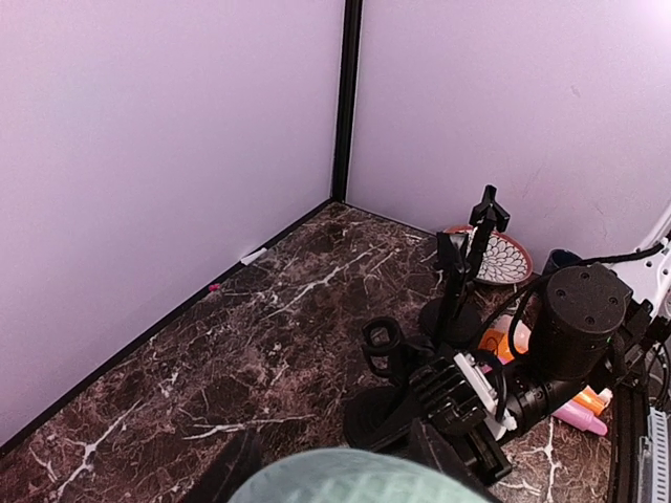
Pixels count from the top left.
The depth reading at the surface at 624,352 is 8.5 inches.
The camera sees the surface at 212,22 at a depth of 17.2 inches.
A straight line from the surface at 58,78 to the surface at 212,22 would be 9.6 inches long.
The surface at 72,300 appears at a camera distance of 15.8 inches.
